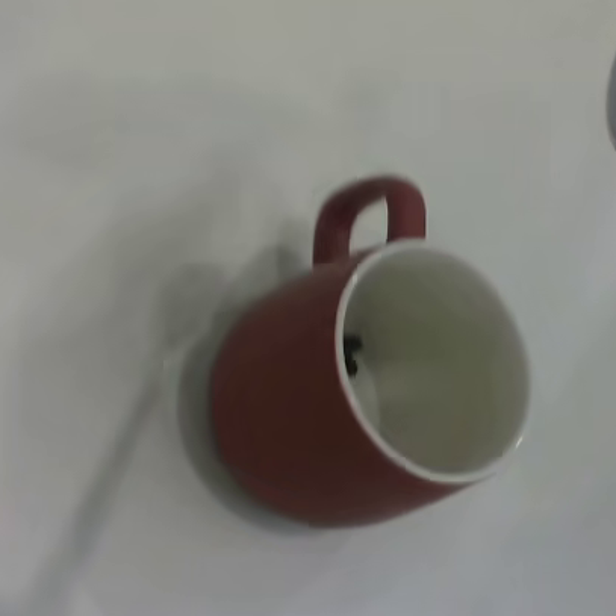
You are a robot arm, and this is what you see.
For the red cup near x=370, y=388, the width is 11.2 centimeters.
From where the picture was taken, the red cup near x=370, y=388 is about 37.6 centimeters away.
